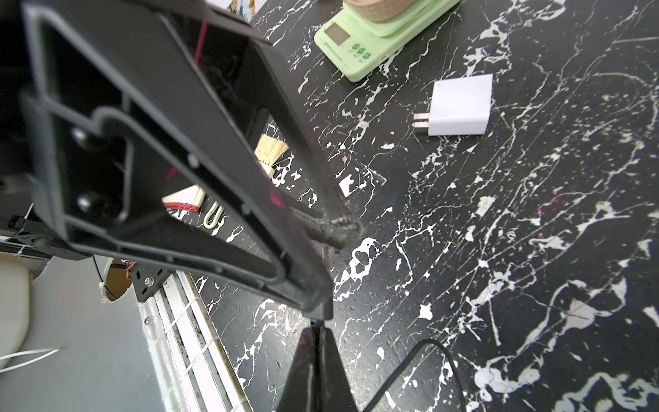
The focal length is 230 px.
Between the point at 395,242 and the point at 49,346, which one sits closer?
the point at 395,242

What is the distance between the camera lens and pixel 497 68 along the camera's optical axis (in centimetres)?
24.9

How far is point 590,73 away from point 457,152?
0.414ft

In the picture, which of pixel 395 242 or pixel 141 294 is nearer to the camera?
pixel 395 242

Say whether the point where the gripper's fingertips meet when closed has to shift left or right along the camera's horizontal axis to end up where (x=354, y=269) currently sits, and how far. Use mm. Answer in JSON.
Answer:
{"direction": "right", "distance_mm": 35}

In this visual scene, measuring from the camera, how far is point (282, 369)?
0.233m

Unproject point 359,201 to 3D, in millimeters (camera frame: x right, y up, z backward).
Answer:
(45, 8, -261)

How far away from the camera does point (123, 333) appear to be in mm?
348

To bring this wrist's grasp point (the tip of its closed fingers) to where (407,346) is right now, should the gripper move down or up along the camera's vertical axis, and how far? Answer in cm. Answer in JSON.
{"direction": "down", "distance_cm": 5.9}

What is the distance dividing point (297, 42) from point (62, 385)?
2.169ft

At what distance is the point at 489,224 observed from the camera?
0.665 ft

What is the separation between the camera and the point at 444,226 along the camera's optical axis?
217mm

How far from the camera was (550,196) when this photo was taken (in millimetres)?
191

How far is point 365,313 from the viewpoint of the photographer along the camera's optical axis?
0.219 meters

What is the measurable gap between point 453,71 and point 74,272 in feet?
2.420

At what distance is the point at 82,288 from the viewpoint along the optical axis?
1.433ft

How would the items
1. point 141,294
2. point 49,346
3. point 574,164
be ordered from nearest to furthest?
point 574,164
point 141,294
point 49,346

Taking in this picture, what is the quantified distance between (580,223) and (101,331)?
613 millimetres

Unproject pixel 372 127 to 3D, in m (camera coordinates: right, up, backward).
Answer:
(0.066, 0.096, -0.289)

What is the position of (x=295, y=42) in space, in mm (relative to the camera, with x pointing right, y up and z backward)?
(-45, 286, -425)

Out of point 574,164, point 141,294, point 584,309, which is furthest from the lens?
point 141,294

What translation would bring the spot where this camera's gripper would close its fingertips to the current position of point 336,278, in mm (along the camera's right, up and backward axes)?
(16, -17, -148)

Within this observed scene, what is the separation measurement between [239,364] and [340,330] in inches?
4.93

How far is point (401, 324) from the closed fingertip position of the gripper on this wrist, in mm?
137

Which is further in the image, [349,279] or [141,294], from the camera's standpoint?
[141,294]

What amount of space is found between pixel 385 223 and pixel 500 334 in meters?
0.122

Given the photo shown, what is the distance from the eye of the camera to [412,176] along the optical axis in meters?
0.246
